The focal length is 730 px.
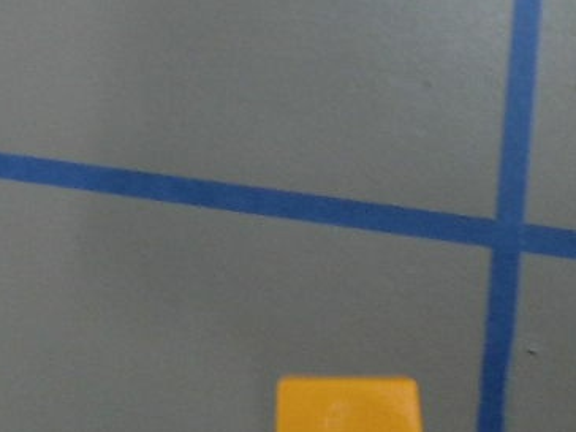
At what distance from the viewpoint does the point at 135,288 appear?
26.4 centimetres

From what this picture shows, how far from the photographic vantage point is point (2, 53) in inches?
11.06

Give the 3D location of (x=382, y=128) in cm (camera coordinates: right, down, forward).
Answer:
(3.4, -3.2, 26.3)

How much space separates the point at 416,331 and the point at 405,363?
0.037 feet

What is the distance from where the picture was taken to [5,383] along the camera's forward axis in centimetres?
26.4

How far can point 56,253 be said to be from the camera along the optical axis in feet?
0.881

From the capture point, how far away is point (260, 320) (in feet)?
0.848

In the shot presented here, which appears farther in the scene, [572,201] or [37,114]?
[37,114]

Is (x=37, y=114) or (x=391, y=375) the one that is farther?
(x=37, y=114)

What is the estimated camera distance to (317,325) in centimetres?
25.6

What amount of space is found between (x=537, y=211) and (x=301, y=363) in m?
0.097

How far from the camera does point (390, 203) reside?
0.259 metres

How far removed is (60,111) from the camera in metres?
0.275

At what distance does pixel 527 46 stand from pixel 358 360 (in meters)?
0.128

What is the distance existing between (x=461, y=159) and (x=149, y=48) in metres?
0.124

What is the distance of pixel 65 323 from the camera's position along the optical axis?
0.265m

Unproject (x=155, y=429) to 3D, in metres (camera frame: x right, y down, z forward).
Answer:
(-0.045, 0.073, 0.257)

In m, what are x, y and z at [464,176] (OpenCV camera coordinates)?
(0.062, -0.014, 0.258)

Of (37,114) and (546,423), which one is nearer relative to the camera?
(546,423)

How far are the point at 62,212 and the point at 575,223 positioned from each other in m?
0.183

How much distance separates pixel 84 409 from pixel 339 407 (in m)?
0.126
